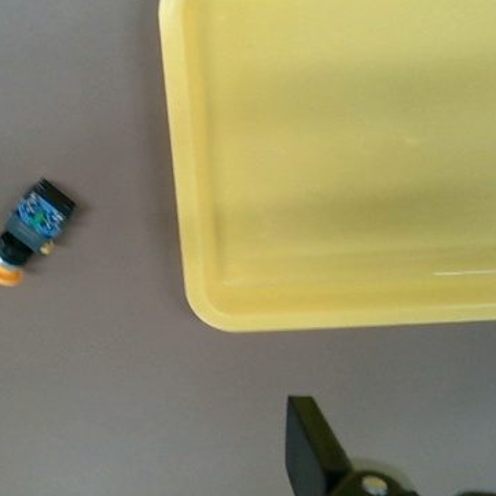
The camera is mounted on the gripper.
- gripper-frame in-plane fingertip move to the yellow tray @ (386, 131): right: 0.162 m and up: 0.093 m
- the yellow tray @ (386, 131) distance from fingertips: 0.284 m
